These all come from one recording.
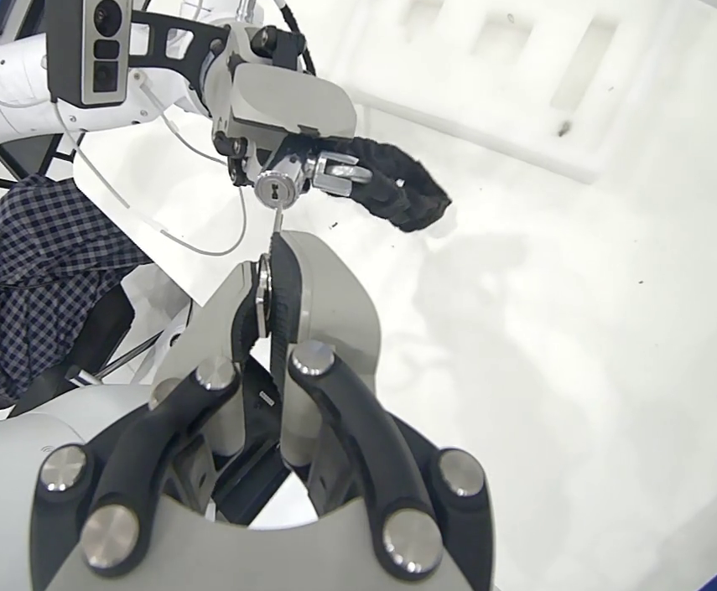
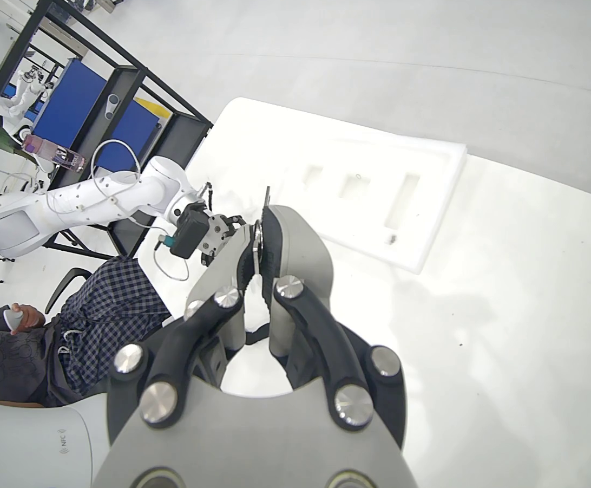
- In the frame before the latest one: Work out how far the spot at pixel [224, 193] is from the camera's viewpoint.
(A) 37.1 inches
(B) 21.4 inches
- (B)
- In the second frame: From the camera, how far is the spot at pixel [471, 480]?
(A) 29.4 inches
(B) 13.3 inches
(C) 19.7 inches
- (B)
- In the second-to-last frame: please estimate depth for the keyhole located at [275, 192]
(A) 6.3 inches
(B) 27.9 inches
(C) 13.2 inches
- (A)
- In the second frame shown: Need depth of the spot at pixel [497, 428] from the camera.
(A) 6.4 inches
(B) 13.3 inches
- (B)
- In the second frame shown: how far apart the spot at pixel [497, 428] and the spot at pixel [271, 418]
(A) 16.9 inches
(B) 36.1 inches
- (A)
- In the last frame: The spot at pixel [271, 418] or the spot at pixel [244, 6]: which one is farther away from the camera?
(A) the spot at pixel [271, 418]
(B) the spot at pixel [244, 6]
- (B)
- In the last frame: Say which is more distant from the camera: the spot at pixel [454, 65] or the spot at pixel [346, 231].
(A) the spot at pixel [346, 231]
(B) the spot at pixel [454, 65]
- (B)
